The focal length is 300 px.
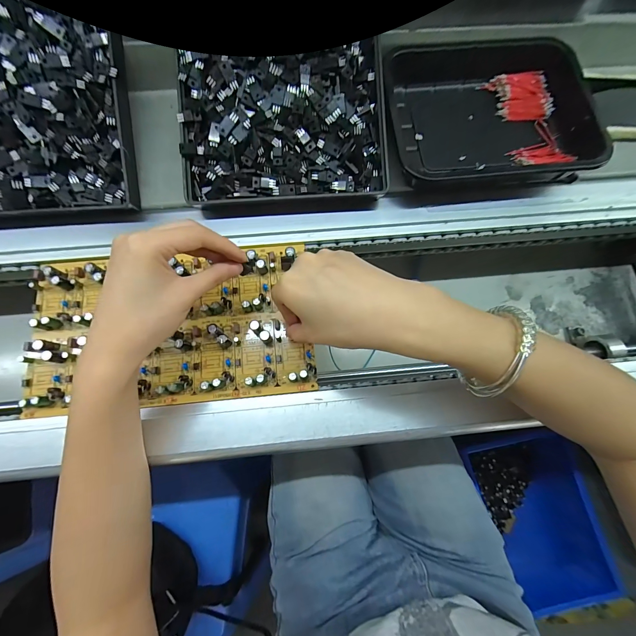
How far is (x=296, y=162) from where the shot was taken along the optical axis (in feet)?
0.968

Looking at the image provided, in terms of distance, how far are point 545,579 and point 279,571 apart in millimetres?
943

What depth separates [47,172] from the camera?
0.916 ft

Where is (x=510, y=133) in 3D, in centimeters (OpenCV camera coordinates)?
(21.7, -20.8, 34.1)

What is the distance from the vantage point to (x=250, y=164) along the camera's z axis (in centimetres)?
29.1

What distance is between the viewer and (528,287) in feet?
1.394

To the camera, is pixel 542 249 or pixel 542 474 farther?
pixel 542 474

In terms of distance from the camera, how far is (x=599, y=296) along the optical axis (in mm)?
426

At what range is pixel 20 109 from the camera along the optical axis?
26.3 centimetres

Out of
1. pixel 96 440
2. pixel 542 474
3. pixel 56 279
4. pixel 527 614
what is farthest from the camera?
pixel 542 474

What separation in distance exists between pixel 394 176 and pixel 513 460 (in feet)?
3.348

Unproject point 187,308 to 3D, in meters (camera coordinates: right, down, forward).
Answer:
(-0.093, -0.007, 0.215)

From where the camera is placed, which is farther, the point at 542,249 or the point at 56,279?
the point at 542,249

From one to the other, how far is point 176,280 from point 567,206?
395mm

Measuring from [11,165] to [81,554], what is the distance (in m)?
0.333

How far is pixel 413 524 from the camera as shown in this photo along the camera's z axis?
420 mm

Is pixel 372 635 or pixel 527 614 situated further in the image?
pixel 527 614

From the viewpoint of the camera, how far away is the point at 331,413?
0.266 m

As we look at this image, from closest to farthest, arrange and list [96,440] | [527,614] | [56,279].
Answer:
[96,440] → [56,279] → [527,614]

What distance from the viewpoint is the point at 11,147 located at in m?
0.272

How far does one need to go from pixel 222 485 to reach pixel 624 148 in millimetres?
759

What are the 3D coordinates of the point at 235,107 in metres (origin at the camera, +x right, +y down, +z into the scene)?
(-0.077, -0.195, 0.280)

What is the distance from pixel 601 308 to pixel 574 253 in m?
0.100
